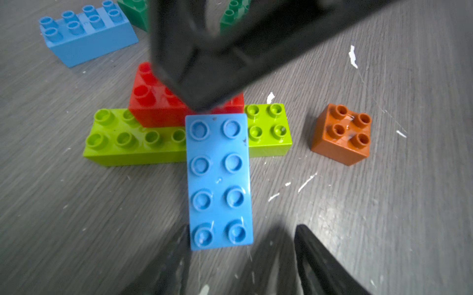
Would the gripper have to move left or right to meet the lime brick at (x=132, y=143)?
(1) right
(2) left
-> 2
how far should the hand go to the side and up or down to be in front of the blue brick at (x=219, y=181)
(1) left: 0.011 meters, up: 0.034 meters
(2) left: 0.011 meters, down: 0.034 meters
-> 1
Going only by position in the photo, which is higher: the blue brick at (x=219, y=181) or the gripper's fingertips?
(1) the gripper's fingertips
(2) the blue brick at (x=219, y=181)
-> 2
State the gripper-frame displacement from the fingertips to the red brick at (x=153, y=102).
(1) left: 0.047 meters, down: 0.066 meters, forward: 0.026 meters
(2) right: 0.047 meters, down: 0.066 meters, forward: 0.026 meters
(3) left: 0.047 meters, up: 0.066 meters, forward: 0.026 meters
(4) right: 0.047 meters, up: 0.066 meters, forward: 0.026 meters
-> 3
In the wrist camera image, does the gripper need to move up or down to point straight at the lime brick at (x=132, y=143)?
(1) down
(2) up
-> 2
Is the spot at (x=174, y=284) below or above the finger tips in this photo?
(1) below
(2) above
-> 1
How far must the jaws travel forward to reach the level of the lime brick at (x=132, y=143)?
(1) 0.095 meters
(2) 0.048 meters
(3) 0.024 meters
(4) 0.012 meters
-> 3
